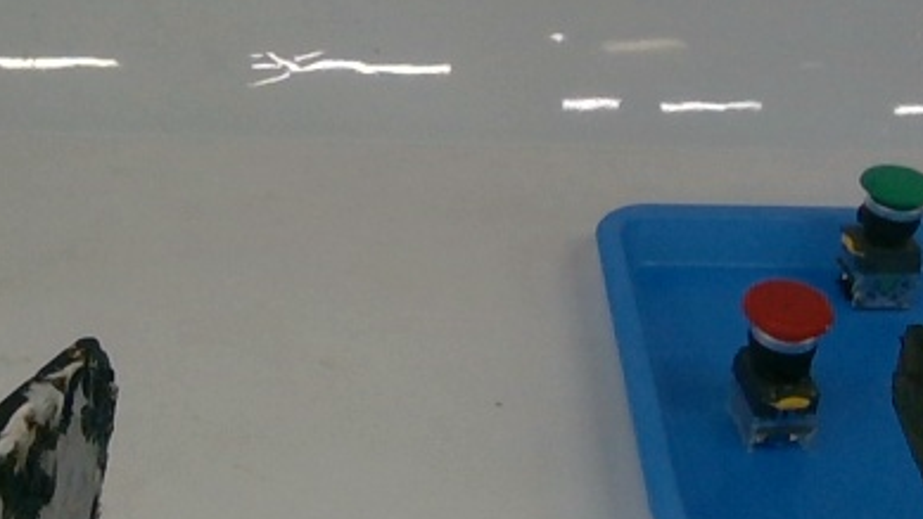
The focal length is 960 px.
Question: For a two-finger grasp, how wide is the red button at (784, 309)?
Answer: 36 mm

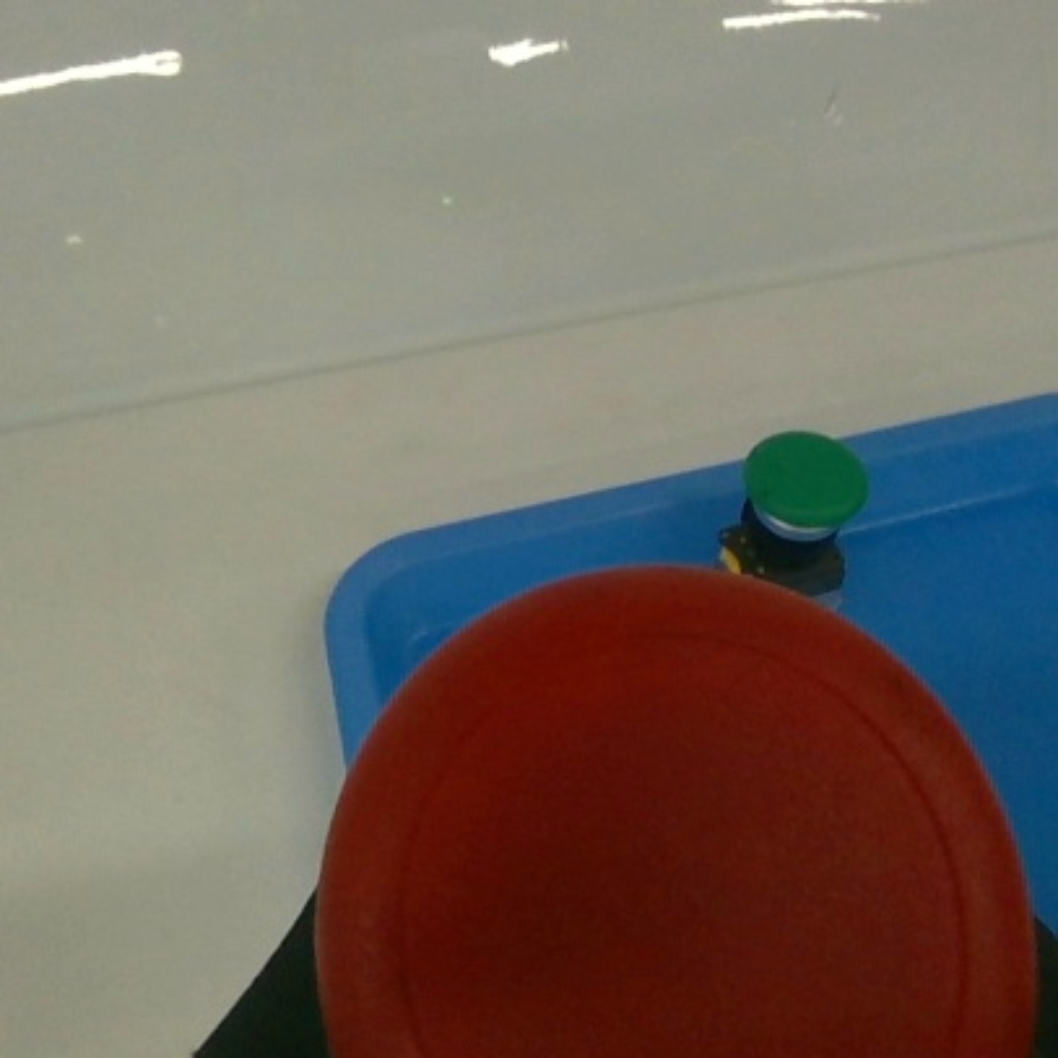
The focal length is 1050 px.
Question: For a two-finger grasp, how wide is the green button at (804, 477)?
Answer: 38 mm

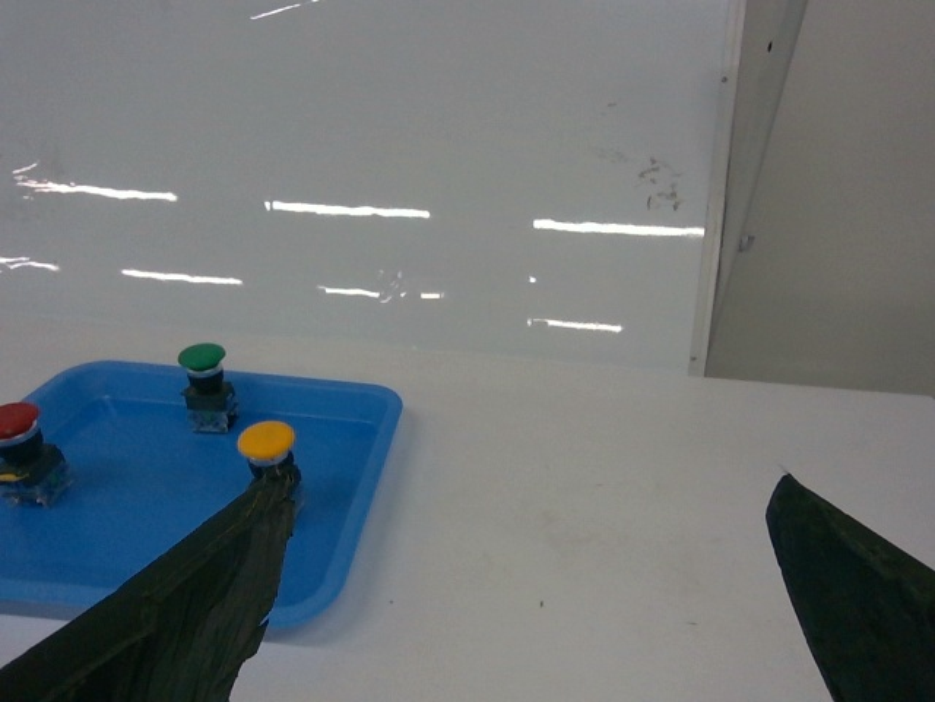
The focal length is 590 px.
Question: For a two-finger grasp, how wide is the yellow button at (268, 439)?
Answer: 38 mm

